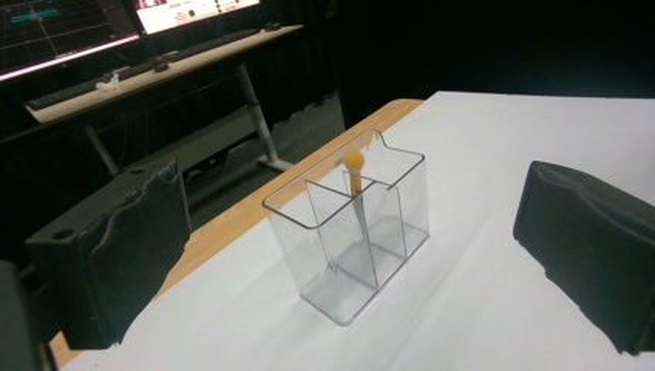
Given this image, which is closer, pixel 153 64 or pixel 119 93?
pixel 119 93

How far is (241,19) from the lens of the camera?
73.23 inches

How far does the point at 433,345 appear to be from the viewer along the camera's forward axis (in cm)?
23.3

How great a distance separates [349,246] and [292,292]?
97 millimetres

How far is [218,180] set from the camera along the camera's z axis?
204.0cm

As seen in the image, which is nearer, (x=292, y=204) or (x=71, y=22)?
(x=292, y=204)

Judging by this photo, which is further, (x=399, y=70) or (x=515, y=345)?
(x=399, y=70)

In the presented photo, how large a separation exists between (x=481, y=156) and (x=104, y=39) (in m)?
1.49

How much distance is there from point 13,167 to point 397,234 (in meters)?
1.58

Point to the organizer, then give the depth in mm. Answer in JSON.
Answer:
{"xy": [351, 232], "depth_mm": 232}

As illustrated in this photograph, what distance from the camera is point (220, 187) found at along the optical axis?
1960 millimetres

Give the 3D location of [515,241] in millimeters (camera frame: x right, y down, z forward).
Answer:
(165, 49, 293)

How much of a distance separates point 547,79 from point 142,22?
1486mm

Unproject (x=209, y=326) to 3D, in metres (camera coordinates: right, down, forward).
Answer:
(-0.103, 0.123, 0.290)

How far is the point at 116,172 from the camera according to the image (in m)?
1.42

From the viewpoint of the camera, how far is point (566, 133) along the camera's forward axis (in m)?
0.42

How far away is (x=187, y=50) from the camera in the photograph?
1.44m

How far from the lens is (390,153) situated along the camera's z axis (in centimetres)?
30.3
